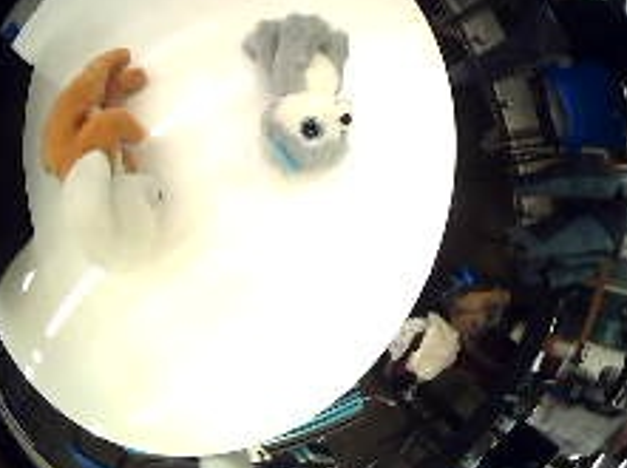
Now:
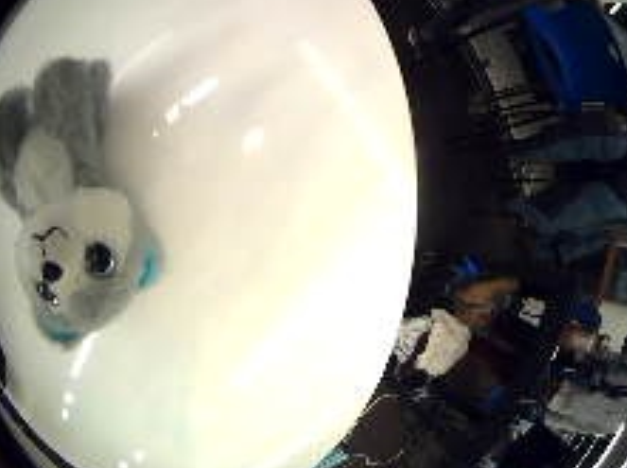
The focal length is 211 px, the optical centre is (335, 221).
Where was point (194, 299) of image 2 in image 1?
[348, 186]
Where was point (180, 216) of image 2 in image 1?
[354, 140]
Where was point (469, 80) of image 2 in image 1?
[487, 119]
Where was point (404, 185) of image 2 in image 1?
[448, 163]
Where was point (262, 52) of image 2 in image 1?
[397, 77]
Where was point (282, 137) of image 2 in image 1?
[402, 121]
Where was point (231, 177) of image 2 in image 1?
[380, 131]
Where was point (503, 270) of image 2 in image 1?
[497, 285]
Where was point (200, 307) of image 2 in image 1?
[350, 192]
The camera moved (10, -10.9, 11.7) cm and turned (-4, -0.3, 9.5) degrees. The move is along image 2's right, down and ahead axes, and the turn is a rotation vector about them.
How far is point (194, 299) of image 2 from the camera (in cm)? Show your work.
Same point in image 1: (348, 186)
Lens distortion: too large to triangulate
Depth ~ 11.7 cm
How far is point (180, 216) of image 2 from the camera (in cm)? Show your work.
Same point in image 1: (354, 140)
Lens distortion: too large to triangulate
Depth ~ 11.0 cm
